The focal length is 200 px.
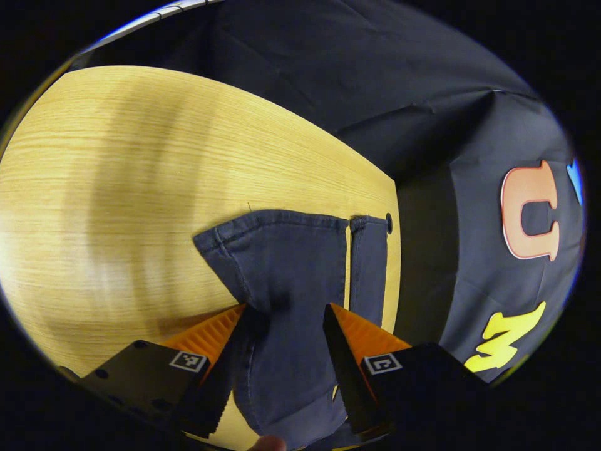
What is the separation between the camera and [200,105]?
0.397 feet

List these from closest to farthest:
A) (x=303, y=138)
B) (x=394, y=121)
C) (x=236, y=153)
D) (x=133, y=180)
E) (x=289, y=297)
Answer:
(x=133, y=180) < (x=236, y=153) < (x=289, y=297) < (x=303, y=138) < (x=394, y=121)

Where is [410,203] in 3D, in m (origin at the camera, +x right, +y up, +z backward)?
(0.355, 0.082, -0.572)

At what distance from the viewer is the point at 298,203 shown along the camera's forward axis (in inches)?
8.18

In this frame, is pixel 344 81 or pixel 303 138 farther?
pixel 344 81

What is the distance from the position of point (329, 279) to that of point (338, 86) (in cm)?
56.0

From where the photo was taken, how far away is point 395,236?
0.542 metres

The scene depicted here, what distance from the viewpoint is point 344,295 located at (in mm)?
268

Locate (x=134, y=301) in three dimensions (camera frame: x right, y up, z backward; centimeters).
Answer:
(-10.2, -5.3, -8.3)

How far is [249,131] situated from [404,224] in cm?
58.7

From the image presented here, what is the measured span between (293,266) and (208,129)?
0.524 ft

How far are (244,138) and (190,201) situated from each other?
3.21 inches

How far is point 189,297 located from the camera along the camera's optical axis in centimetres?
11.4

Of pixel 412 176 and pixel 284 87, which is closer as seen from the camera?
pixel 284 87

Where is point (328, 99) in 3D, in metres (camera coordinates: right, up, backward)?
(0.085, 0.426, -0.482)

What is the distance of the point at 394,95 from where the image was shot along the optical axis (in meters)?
0.409

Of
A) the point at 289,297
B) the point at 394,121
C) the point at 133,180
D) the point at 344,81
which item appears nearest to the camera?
the point at 133,180

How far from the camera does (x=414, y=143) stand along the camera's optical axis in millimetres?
529

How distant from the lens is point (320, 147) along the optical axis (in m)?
0.249

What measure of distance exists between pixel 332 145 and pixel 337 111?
0.365m

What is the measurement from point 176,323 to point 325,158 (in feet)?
0.867

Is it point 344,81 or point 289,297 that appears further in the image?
point 344,81

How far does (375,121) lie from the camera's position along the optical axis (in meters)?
0.517
